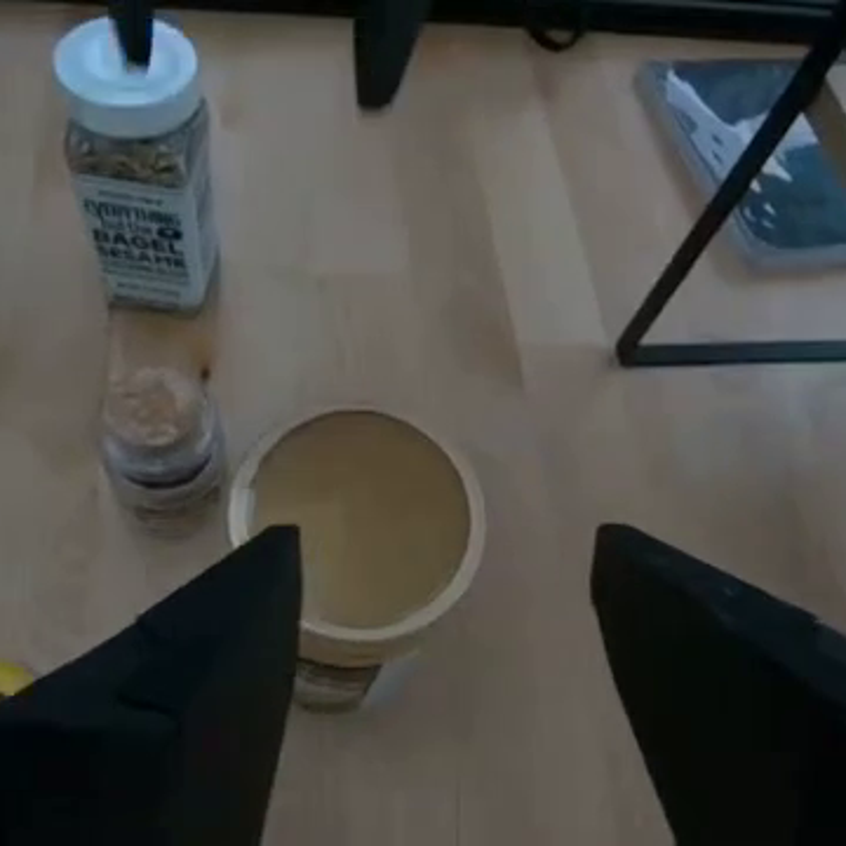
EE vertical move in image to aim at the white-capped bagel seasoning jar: Up
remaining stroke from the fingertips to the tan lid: 5.8 cm
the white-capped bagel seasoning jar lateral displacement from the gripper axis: Left: 9.3 cm
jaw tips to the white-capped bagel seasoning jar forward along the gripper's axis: 17.2 cm
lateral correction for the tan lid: Left: 1.6 cm
